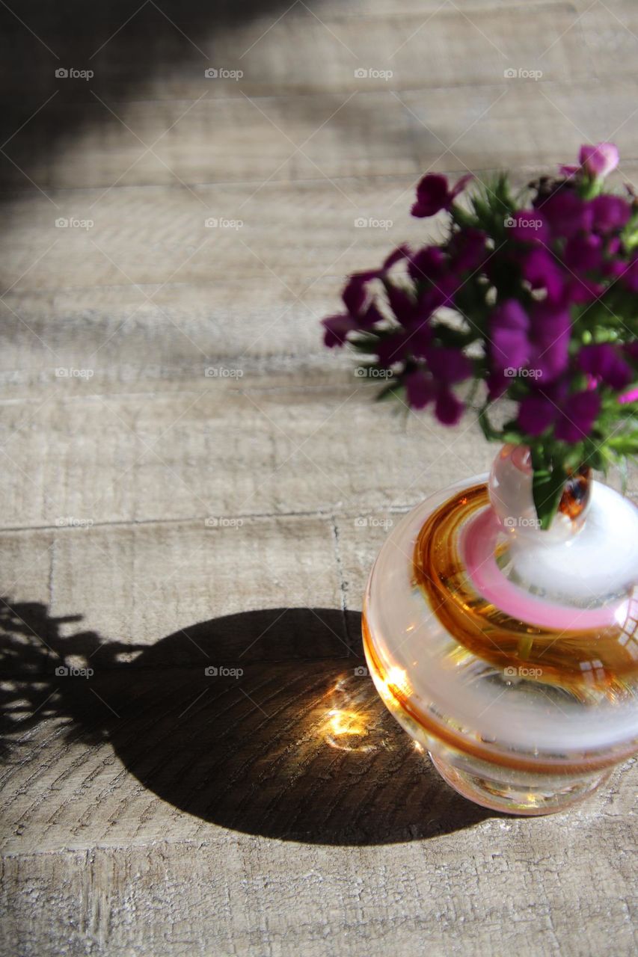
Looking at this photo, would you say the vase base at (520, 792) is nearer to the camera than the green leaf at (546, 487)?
No.

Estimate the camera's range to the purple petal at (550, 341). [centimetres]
30.0 cm.

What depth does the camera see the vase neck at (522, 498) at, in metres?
0.354 m.

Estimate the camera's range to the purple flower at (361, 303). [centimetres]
32.0 cm.

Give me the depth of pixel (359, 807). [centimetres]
44.7 cm.

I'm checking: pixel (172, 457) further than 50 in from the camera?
No.

